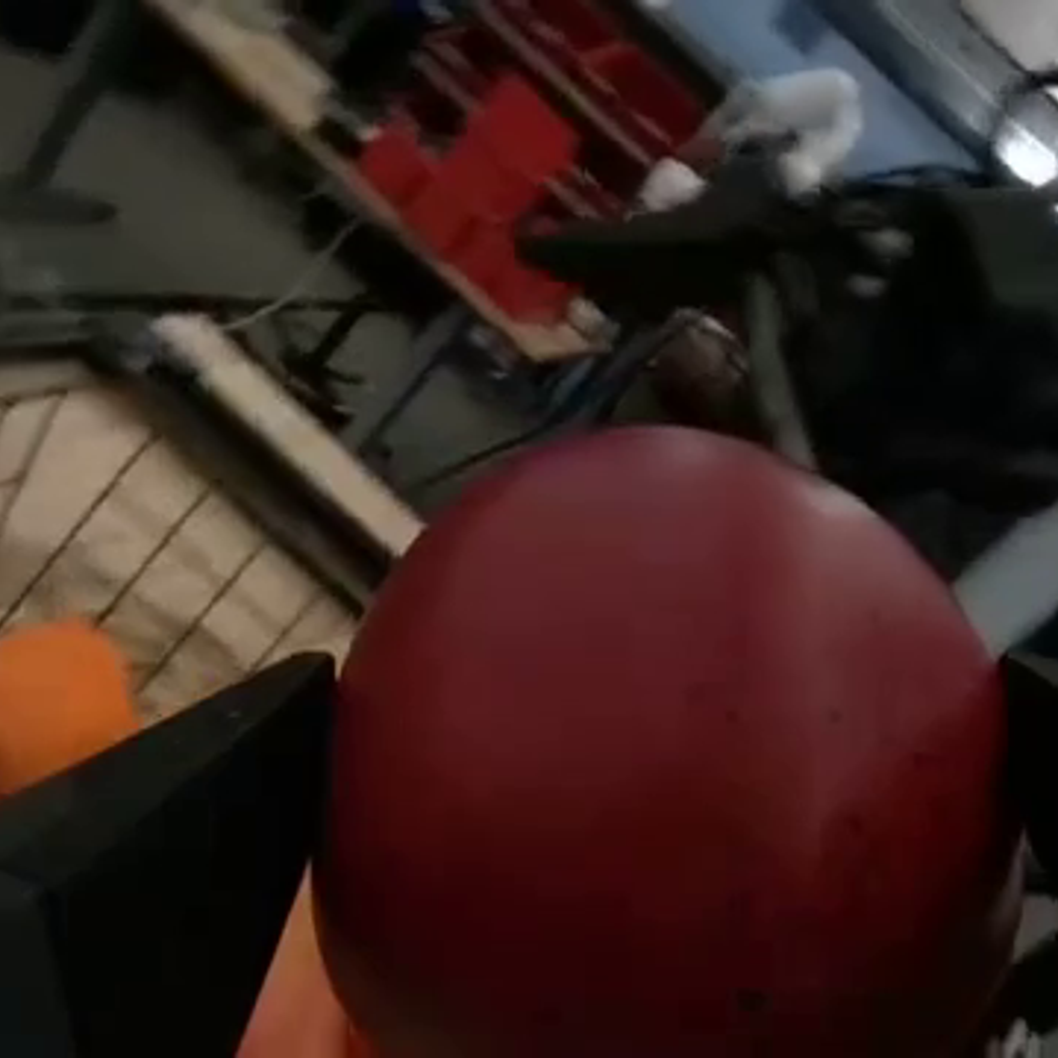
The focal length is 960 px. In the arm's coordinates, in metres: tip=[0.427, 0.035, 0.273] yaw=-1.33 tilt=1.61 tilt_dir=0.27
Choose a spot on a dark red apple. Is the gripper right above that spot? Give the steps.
Dark red apple: at (656, 747)
Where the gripper would land: (679, 703)
Offset right in the picture ≈ -0.011 m
Offset up in the picture ≈ -0.027 m
Picture right, in the arm's axes = (cos(yaw), sin(yaw)) = (cos(-1.33), sin(-1.33)) = (0.238, -0.971)
Picture up, in the arm's axes = (-sin(yaw), cos(yaw)) = (0.971, 0.238)
Move = offset right * picture right + offset up * picture up = -0.011 * (0.238, -0.971) + (-0.027) * (0.971, 0.238) = (-0.029, 0.004) m
New position = tip + move = (0.427, 0.035) + (-0.029, 0.004) = (0.398, 0.039) m
Length of the move = sqrt((-0.029)^2 + 0.004^2) = 0.029 m
Lined up (within 0.02 m)? 0.029 >= 0.02, so no
